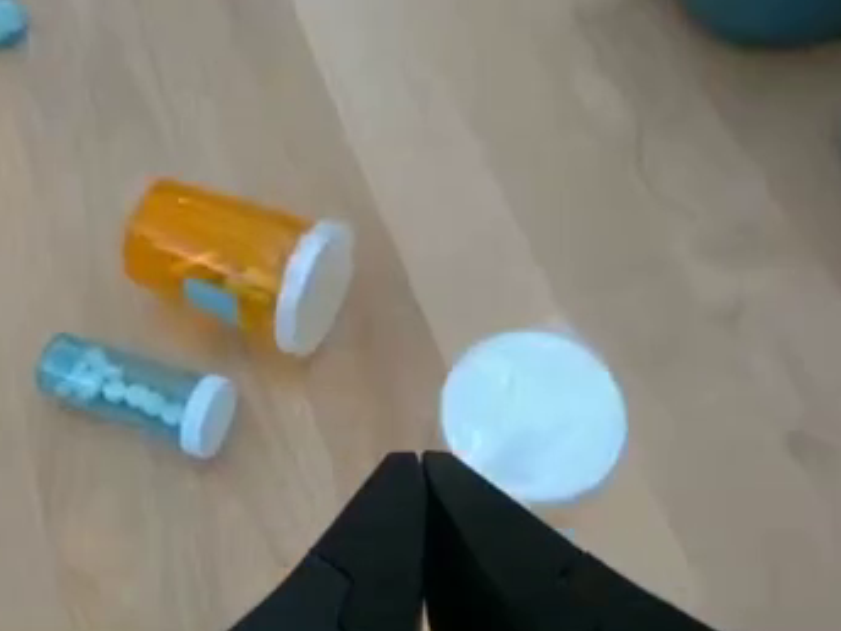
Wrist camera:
Relative to the jaws, the side-to-side position of the orange bottle at <245, 260> is 3.9 centimeters to the left.
Measured along the approach axis, the fingertips are short of the orange bottle at <245, 260> by 14.4 centimeters.
